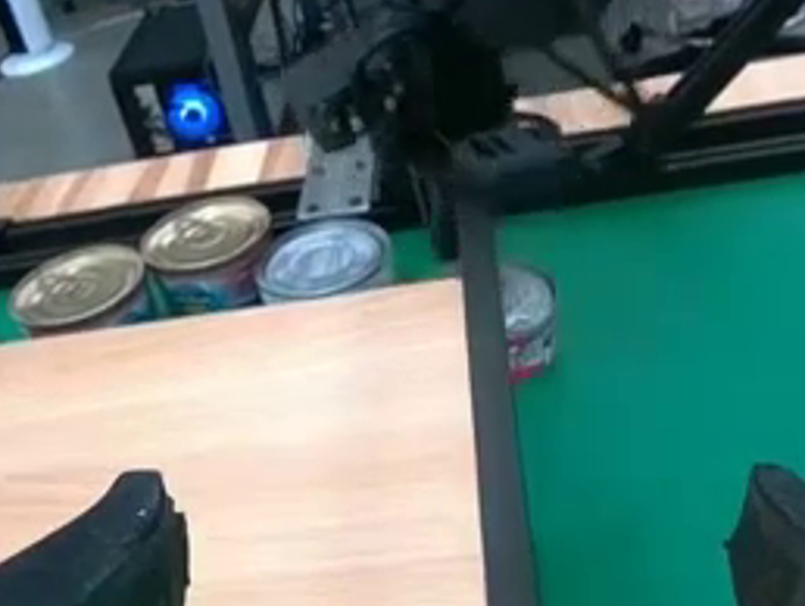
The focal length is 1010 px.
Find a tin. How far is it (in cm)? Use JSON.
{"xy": [332, 257], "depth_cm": 61.6}
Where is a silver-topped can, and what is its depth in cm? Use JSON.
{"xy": [525, 282], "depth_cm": 59.3}
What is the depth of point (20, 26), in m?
3.580
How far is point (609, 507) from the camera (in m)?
0.462
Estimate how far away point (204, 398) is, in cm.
33.0
